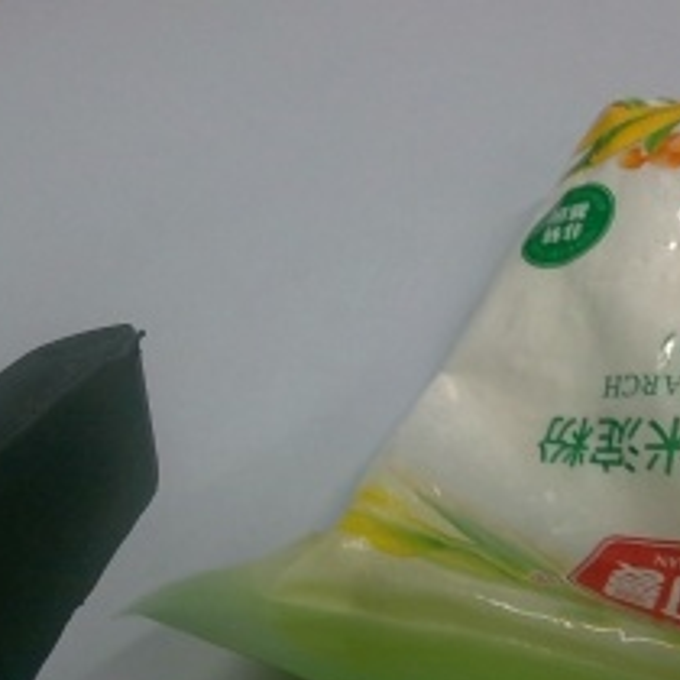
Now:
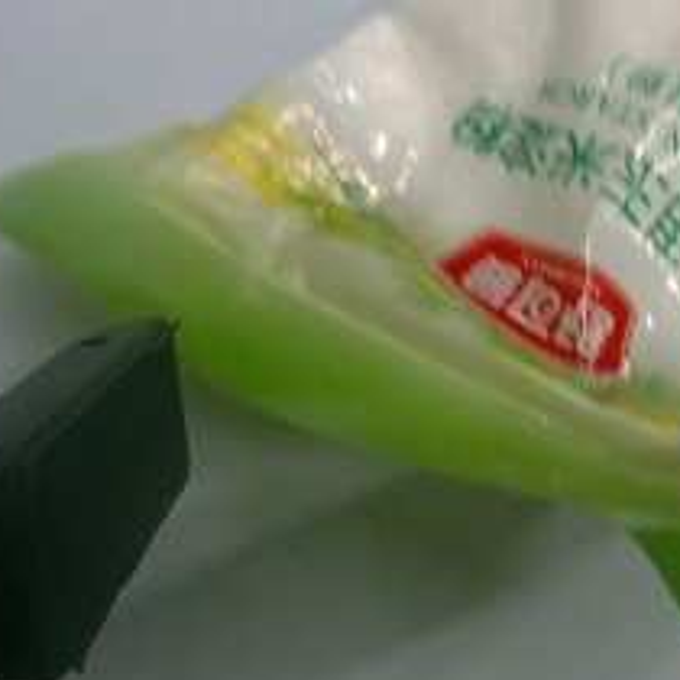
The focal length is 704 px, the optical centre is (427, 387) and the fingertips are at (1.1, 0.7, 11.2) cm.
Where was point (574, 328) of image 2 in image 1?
out of view
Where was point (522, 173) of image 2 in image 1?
[621, 471]
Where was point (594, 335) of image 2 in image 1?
out of view
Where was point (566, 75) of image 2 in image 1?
[625, 370]
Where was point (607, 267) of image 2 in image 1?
out of view
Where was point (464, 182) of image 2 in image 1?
[567, 494]
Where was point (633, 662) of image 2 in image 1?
out of view
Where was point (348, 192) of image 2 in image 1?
[463, 529]
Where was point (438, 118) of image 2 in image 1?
[521, 443]
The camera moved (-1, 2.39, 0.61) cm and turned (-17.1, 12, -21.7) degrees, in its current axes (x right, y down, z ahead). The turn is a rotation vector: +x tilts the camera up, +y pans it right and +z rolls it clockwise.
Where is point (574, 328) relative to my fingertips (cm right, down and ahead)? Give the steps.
Same point in image 1: out of view, so can't triangulate
Estimated depth ~ 11.8 cm
Right of the camera = (x - centre x) * depth / focal length = (574 - 427) * 11.8 / 704 = 2.5 cm
Down from the camera = (y - centre y) * depth / focal length = (328 - 387) * 11.8 / 704 = -1.0 cm
From the fingertips = (right, down, depth) - fingertips = (2.5, -1.0, 11.8) - (1.1, 0.7, 11.2) = (1.4, -1.7, 0.6) cm
Would closing now pinch that exact spot? maybe
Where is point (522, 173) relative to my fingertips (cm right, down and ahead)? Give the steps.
Same point in image 1: (621, 471)
Lens distortion: small
Corrected for the turn = (621, 471) rotated by (17.1, -12, 21.7) degrees = (467, 301)
Disparity in y = 301 - 173 = 128 px
Pixels from centre = 301 - 387 = -86 px
Depth = (focal length * move down - pixels from centre * move ahead) / disparity = (704 * 2.39 - (-86) * 0.61) / 128 = (1682.56 - (-52.46)) / 128 = 1735.02 / 128 = 13.6 cm
Right of the camera = (x - centre x) * depth / focal length = (522 - 427) * 13.6 / 704 = 1.8 cm
Down from the camera = (y - centre y) * depth / focal length = (173 - 387) * 13.6 / 704 = -4.1 cm
From the fingertips = (right, down, depth) - fingertips = (1.8, -4.1, 13.6) - (1.1, 0.7, 11.2) = (0.7, -4.8, 2.4) cm
Would closing now pinch that exact spot? no
